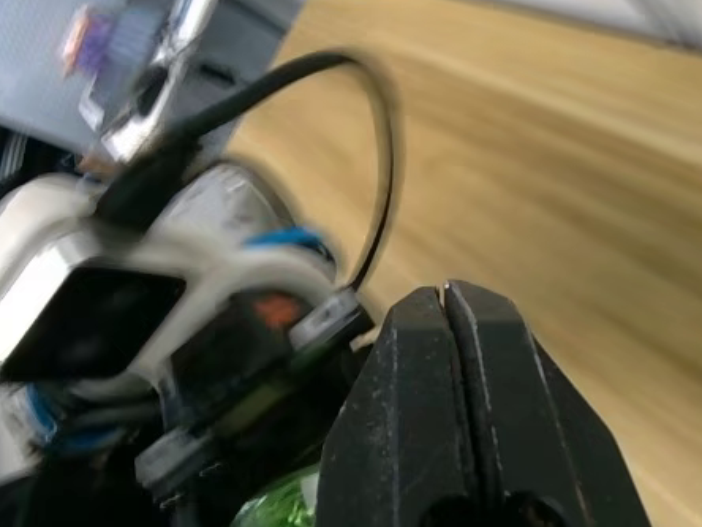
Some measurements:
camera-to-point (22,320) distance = 14cm
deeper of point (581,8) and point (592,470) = point (581,8)
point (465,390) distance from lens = 7cm
